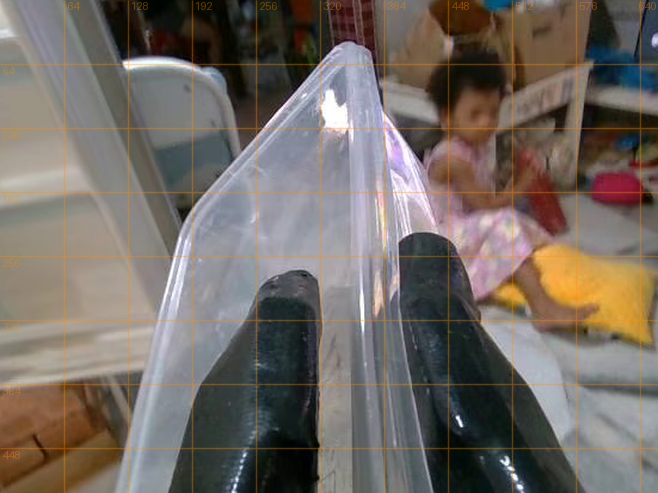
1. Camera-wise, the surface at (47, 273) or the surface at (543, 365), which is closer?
The closer one is the surface at (47, 273).
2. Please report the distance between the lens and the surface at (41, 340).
Its depth is about 823 mm.
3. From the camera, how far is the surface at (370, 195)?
I'd estimate 114 mm.
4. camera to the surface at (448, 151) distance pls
Approximately 1220 mm.
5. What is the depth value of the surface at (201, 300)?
That's 189 mm.
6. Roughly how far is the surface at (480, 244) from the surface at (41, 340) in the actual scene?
That's roughly 959 mm.
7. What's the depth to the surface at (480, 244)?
I'd estimate 1192 mm.
